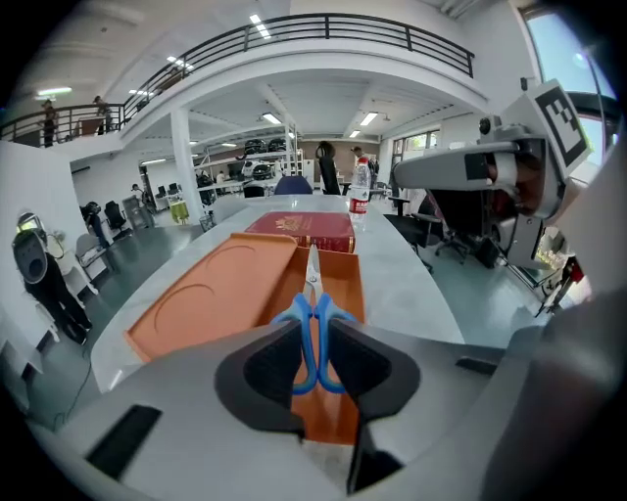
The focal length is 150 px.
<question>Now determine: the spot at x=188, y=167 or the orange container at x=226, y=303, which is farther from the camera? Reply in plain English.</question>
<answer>Measured from the camera, the farther of the spot at x=188, y=167 and the orange container at x=226, y=303 is the spot at x=188, y=167.</answer>
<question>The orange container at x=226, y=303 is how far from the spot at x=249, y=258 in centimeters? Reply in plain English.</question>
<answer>The distance separating the spot at x=249, y=258 and the orange container at x=226, y=303 is roughly 8.6 centimeters.</answer>
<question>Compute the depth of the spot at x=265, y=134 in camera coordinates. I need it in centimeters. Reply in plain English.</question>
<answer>The spot at x=265, y=134 sits 211.5 centimeters from the camera.</answer>
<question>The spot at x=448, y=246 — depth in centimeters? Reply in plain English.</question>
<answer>From the viewpoint of this photo, the spot at x=448, y=246 is 163.7 centimeters away.</answer>
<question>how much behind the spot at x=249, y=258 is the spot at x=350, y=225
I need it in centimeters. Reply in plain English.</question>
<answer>Depth-wise, the spot at x=350, y=225 exceeds the spot at x=249, y=258 by 15.7 centimeters.</answer>
